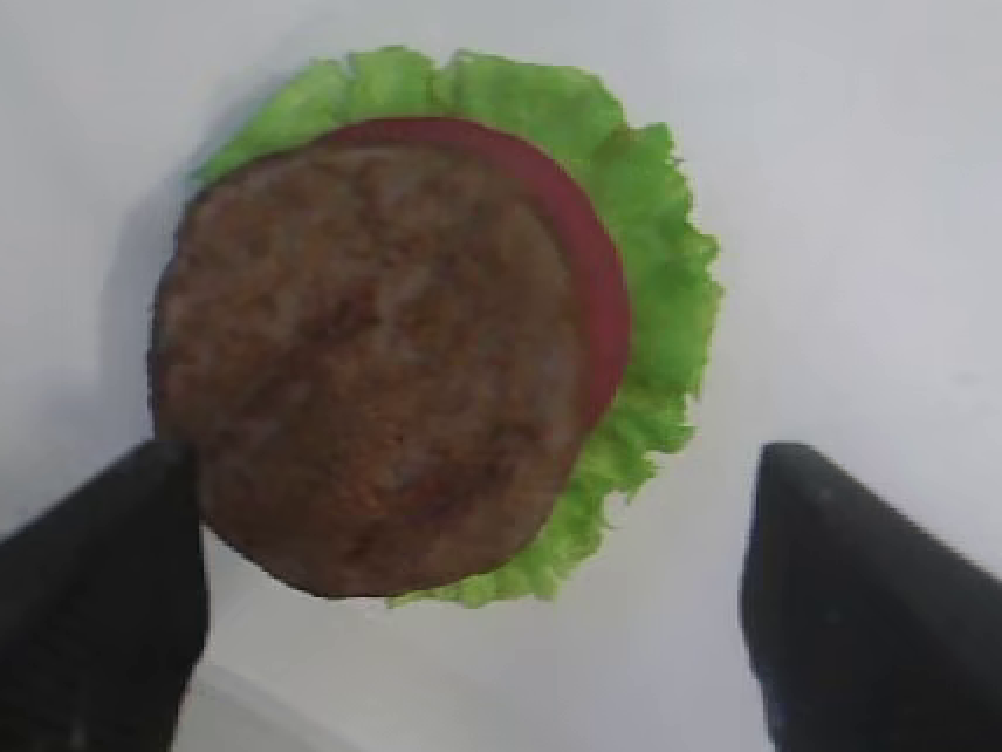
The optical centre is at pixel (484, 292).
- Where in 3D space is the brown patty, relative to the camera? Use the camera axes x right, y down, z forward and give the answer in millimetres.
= -22, 11, 225
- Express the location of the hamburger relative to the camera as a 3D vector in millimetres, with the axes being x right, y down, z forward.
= -9, 0, 224
